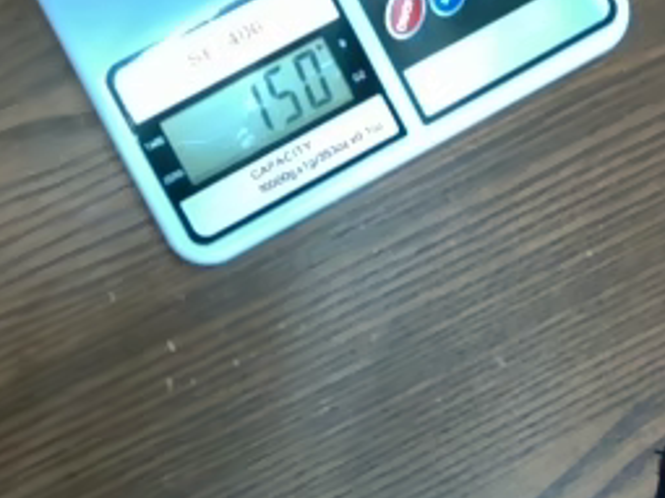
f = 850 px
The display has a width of 20 mm.
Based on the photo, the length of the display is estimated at 52 mm.
